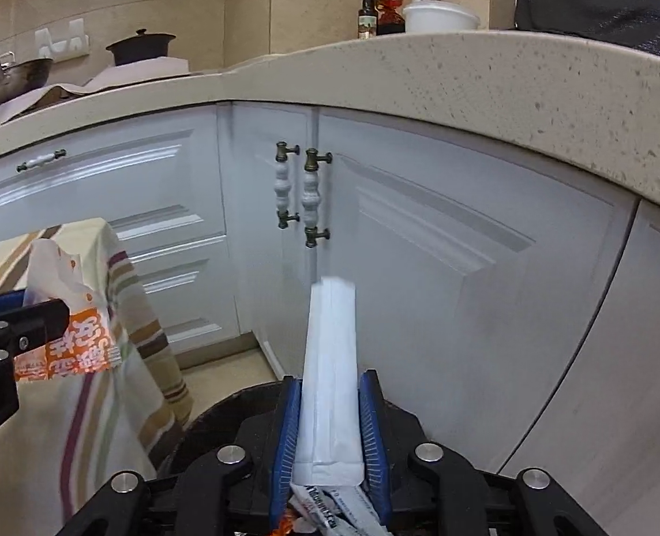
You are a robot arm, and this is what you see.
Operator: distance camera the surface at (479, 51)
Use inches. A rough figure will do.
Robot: I'd estimate 6 in.
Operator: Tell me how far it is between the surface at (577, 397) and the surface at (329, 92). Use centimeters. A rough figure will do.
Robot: 31 cm or so.
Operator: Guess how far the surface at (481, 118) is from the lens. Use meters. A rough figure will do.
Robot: It's 0.17 m away.
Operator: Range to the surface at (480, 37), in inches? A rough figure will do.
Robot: Approximately 6 in.
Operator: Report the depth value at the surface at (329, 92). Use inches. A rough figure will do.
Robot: Close to 12 in.
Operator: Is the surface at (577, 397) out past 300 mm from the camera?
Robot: no
